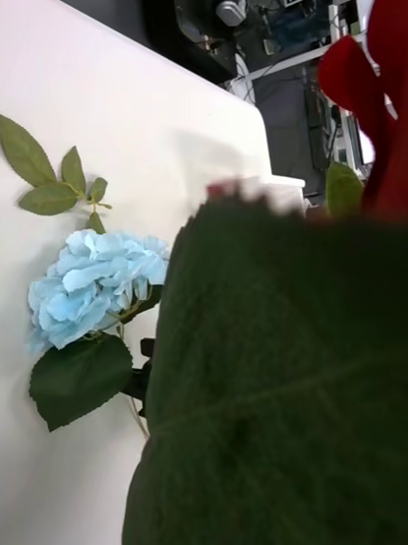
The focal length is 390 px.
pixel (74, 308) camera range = 323 millimeters
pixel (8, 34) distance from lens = 375 millimeters
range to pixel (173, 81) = 633 millimeters
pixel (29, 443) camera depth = 348 millimeters
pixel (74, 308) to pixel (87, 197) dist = 165 millimeters
